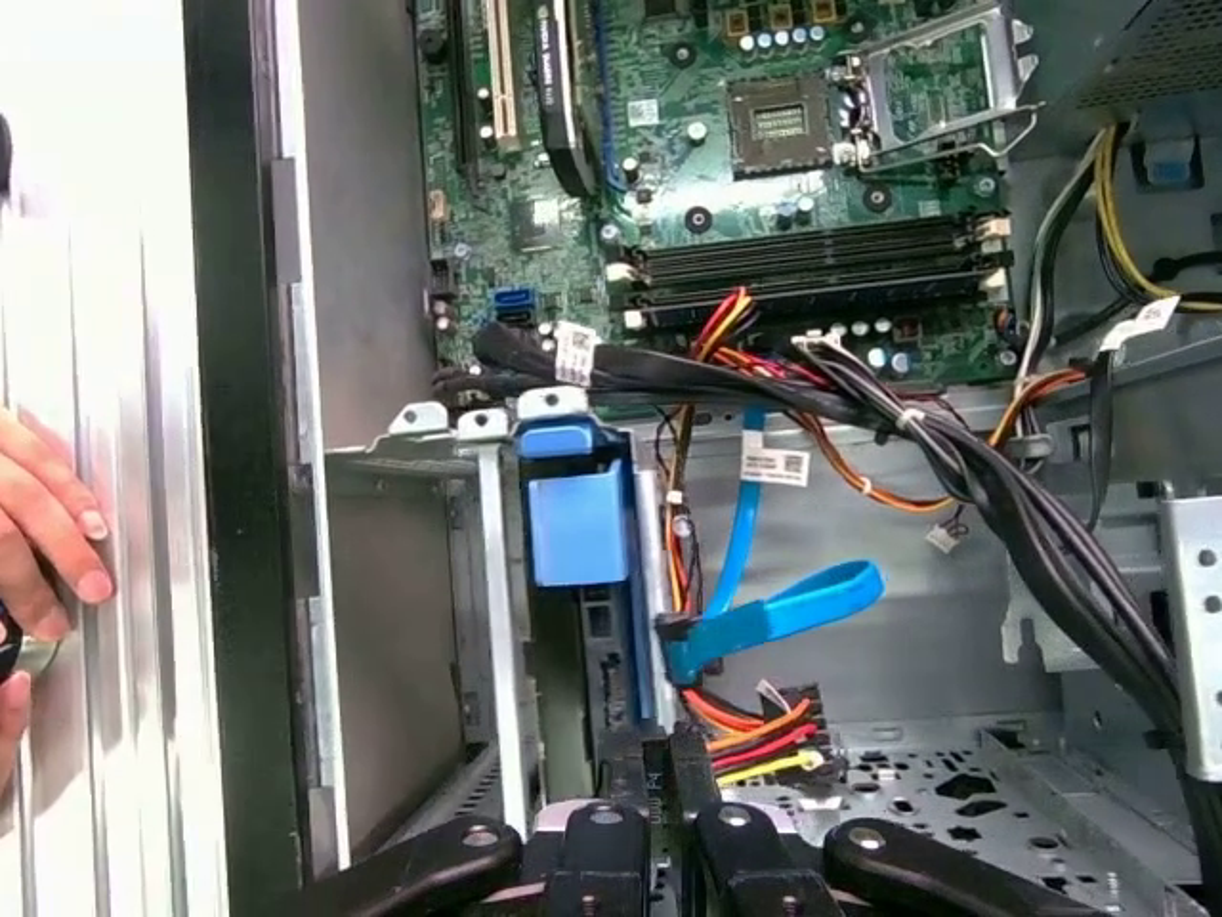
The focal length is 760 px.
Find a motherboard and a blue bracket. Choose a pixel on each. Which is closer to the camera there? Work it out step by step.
Motherboard: pixel (638, 157), depth ≈ 33.0 cm
Blue bracket: pixel (829, 597), depth ≈ 20.4 cm
Compare the depths: 20.4 < 33.0
Closer to the camera: blue bracket
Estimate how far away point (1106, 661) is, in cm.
19.4
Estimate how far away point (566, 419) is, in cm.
18.5
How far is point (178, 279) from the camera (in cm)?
37.4
